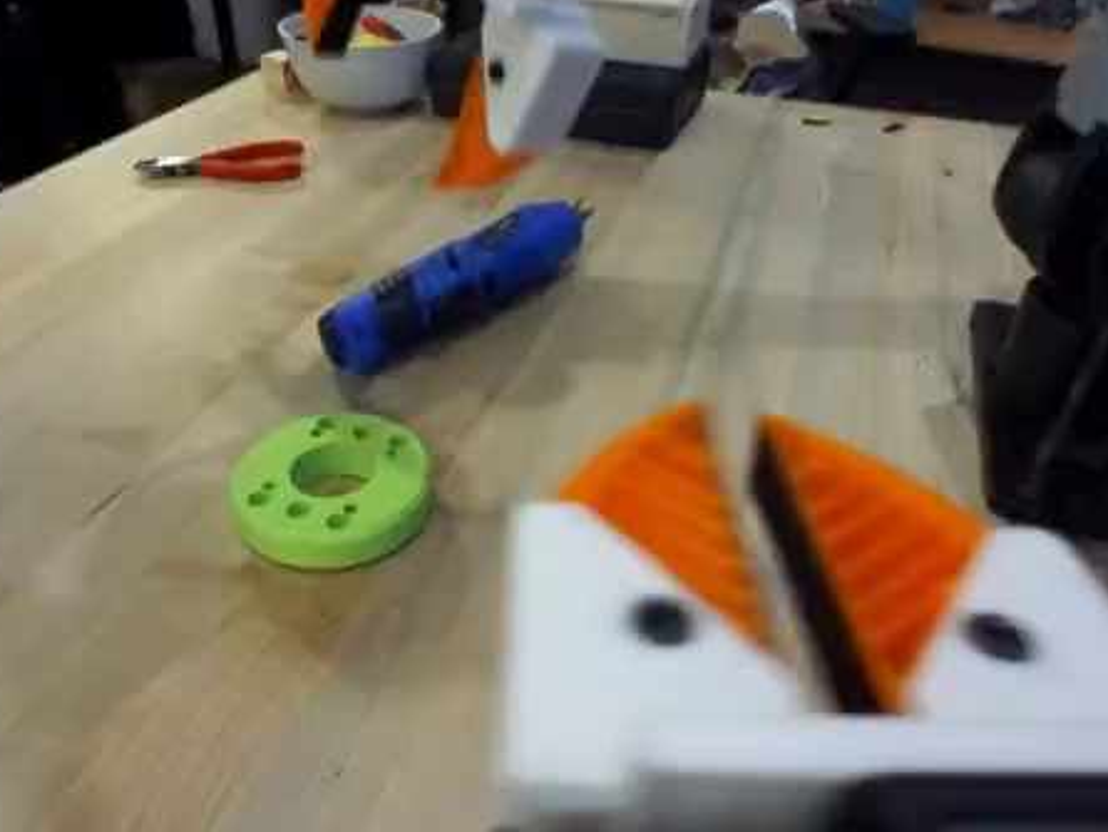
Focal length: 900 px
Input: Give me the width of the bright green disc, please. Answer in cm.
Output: approx. 8.6 centimetres
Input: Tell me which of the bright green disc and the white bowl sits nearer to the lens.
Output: the bright green disc
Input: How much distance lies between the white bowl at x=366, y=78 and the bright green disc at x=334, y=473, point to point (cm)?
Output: approx. 50.3 centimetres
